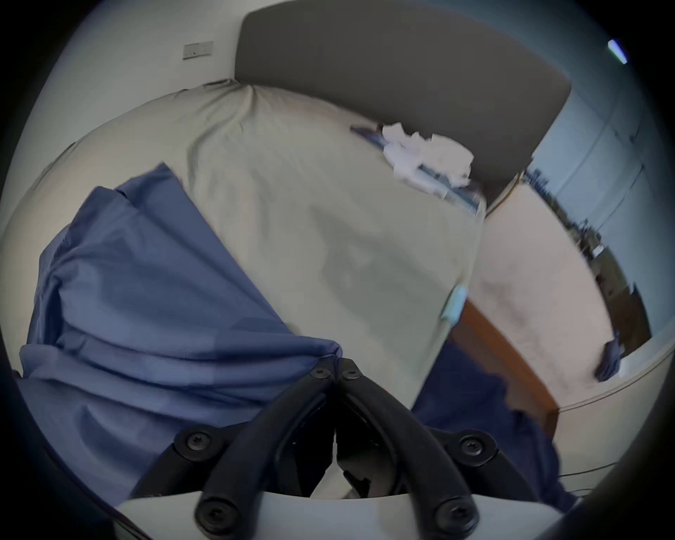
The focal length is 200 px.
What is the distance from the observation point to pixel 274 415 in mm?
55

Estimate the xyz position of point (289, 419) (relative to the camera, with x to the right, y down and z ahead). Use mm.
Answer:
(-16, 50, 54)

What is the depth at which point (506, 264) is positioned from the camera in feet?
2.016

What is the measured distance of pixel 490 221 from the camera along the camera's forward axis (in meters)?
0.559

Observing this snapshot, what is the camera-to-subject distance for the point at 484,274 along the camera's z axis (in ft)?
2.354

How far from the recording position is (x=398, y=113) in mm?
461

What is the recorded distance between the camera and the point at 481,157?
0.405 metres

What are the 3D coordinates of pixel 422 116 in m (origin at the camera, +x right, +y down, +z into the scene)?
(0.242, -0.442, 0.423)

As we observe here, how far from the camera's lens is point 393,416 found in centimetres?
5.6

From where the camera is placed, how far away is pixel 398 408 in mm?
60

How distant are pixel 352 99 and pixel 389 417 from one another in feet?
2.527

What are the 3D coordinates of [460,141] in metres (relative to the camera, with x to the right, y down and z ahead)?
(0.344, -0.366, 0.416)

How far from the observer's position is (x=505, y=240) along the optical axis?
22.10 inches
